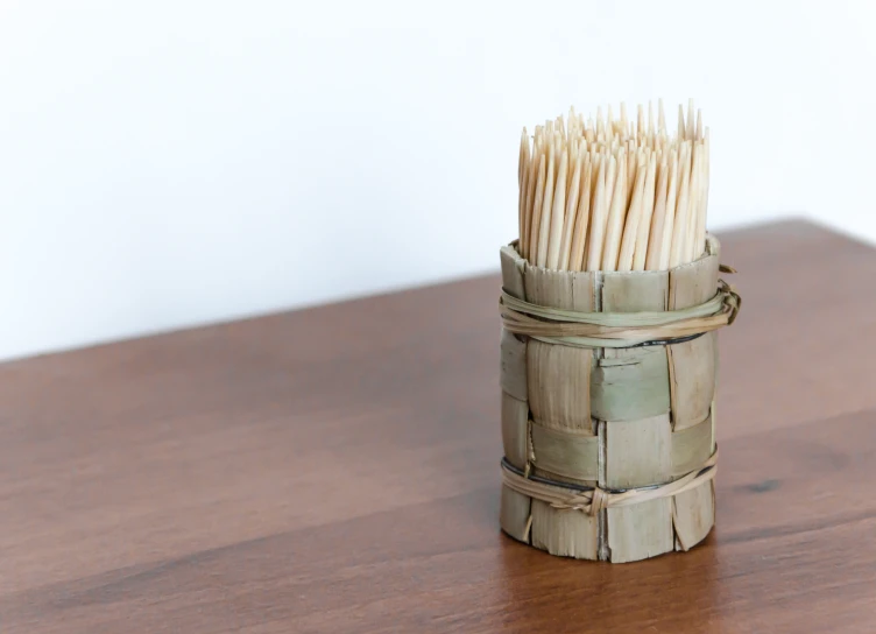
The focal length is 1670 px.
The toothpick at <546, 208> to the bundle of toothpicks at <610, 339>, how far? Use centimetres. Just the number.
2.6
Estimate depth: the toothpick at <546, 208>. Use centimetres. Just the number.
29.8
Tell me the distance from the viewpoint to the bundle of toothpicks at <610, 339>. Use centimetres. Just the number.
29.7
What is the depth value of the surface at <354, 535>? Use centimetres. Just the number.
32.5
If you measured straight from the surface at <550, 384> to the surface at <792, 485> with a ruler, what would you get? Use centimetres. Just the number.
6.4
Tell me the distance from the viewpoint to the surface at <792, 485>. Use centimetres. Just the number.
33.5
Find the depth of the surface at <550, 384>. Use centimetres. Just the number.
30.3
